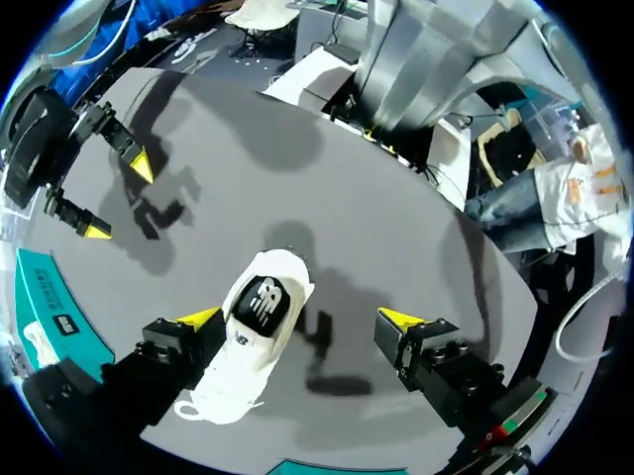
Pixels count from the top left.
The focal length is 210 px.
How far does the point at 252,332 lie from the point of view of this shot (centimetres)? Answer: Approximately 19.1 centimetres.
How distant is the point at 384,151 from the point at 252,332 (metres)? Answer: Approximately 0.357 metres.
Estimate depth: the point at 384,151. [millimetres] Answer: Approximately 348 millimetres.
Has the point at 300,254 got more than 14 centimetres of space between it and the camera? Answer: Yes.
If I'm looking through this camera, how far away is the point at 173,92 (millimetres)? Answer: Approximately 323 millimetres.
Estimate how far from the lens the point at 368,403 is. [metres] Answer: Approximately 0.271 metres.
